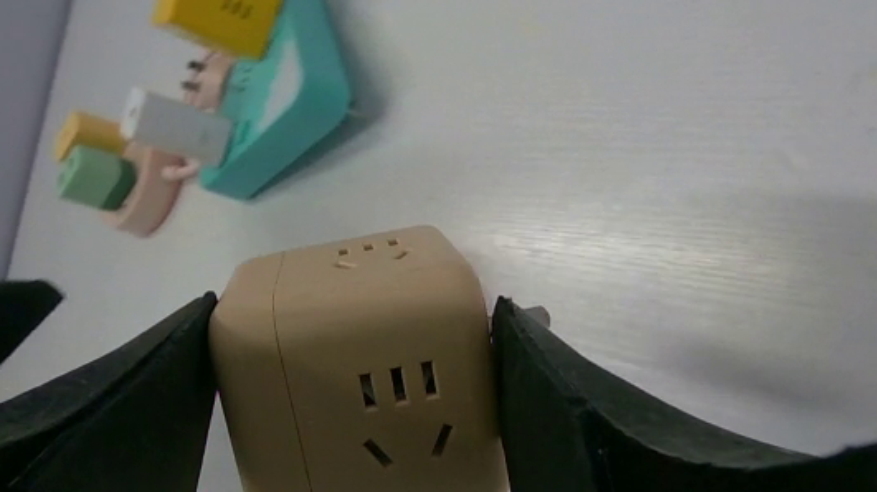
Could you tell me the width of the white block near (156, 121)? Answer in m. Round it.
Looks like 0.03 m.
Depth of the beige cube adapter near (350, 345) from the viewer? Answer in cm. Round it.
It's about 13 cm away.
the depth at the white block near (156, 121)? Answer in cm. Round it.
About 38 cm from the camera.
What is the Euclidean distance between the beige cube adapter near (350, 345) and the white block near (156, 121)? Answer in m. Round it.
Best guess: 0.29 m.
